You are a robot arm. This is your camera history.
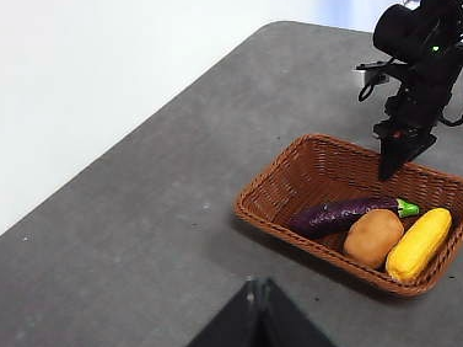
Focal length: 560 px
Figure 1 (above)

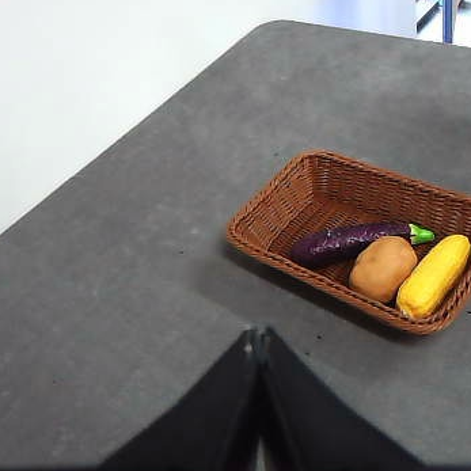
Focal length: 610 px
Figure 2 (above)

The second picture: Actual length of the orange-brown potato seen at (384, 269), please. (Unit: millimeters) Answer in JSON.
{"value_mm": 79}
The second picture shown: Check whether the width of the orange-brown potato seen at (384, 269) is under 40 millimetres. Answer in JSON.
{"value": false}
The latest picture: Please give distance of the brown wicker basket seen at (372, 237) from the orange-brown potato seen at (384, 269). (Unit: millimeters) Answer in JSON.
{"value_mm": 58}
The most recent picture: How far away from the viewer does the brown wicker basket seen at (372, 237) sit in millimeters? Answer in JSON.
{"value_mm": 708}
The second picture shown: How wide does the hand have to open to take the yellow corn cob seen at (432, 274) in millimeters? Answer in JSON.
{"value_mm": 43}
